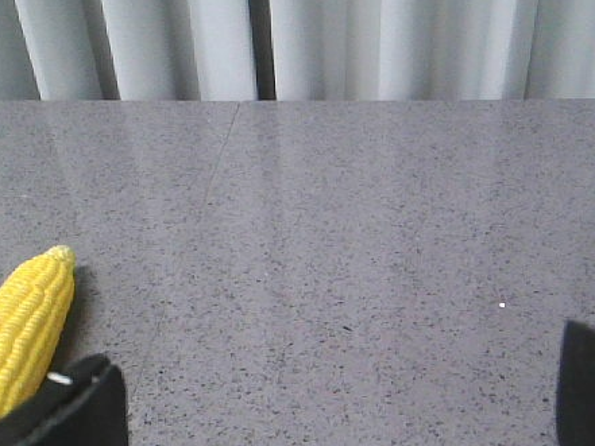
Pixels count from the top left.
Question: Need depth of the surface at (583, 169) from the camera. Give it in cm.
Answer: about 57.9 cm

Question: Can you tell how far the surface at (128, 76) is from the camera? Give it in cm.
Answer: about 73.8 cm

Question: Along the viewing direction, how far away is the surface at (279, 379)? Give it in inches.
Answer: about 15.6 in

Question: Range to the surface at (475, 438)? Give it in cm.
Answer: about 35.3 cm

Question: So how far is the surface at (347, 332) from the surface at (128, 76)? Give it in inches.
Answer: about 17.5 in

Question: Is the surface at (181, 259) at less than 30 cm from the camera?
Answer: no

